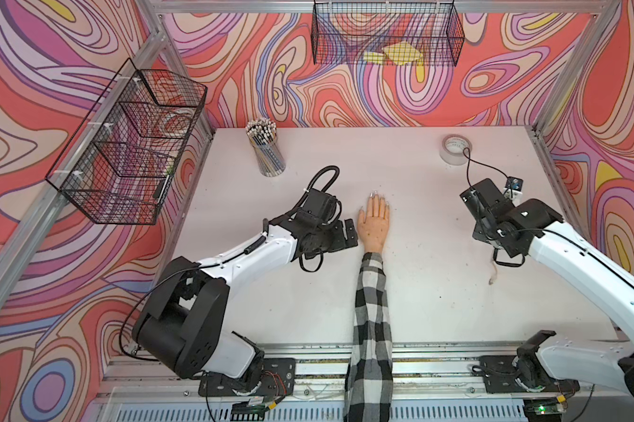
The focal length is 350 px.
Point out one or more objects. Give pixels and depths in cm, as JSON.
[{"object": "yellow sticky notes", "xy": [403, 53], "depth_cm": 93.1}, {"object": "aluminium crossbar back", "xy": [158, 4], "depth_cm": 89.5}]
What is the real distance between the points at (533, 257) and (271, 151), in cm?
73.7
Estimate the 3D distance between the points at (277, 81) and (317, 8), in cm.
30.2
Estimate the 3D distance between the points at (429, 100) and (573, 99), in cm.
44.1
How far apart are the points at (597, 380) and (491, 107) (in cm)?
87.5
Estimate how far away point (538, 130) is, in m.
1.260
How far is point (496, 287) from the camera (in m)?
0.873
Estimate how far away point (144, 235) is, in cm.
90.8
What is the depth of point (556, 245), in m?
0.505
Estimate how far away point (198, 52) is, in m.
1.031
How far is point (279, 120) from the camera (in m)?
1.233
